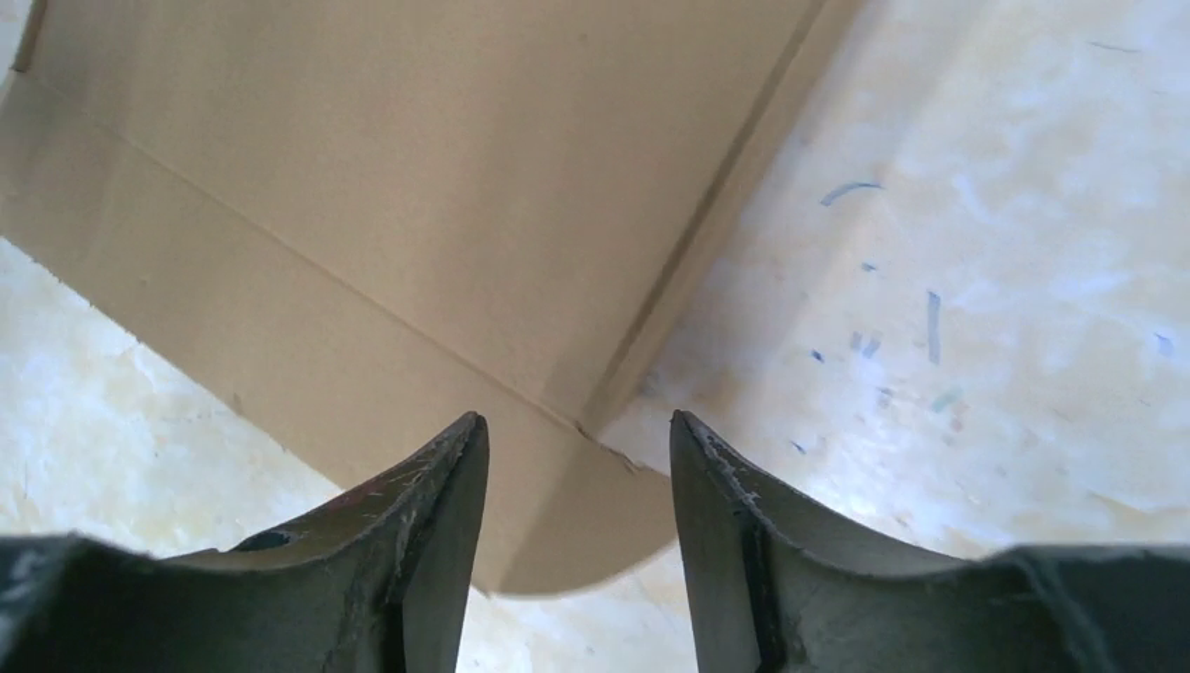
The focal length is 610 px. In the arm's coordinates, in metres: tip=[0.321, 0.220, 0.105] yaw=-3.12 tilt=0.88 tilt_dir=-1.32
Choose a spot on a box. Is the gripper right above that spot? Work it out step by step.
Box: at (390, 202)
Spot straight below the gripper: (611, 407)
Error right in the picture ≈ -0.072 m
Error up in the picture ≈ 0.065 m
Picture right, in the arm's axes = (cos(yaw), sin(yaw)) = (cos(-3.12), sin(-3.12)) = (-1.000, -0.022)
Picture up, in the arm's axes = (-sin(yaw), cos(yaw)) = (0.022, -1.000)
Move = error right · picture right + error up · picture up = -0.072 · (-1.000, -0.022) + 0.065 · (0.022, -1.000) = (0.073, -0.063) m
New position = tip + move = (0.321, 0.220) + (0.073, -0.063) = (0.394, 0.157) m
Length of the move = √(0.073² + (-0.063)²) = 0.096 m
Lined up (within 0.02 m)? 0.096 ≥ 0.02, so no
